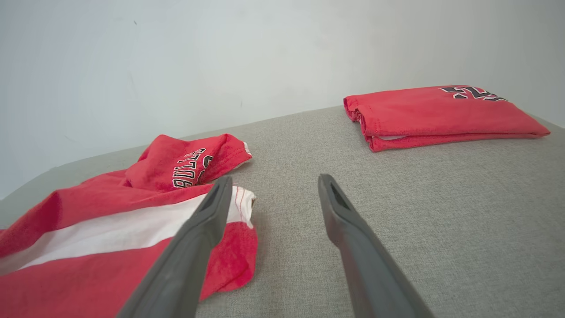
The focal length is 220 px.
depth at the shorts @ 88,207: 7 in
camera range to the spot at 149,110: 24 in
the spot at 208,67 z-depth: 22 in
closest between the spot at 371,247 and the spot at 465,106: the spot at 371,247
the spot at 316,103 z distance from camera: 23 in
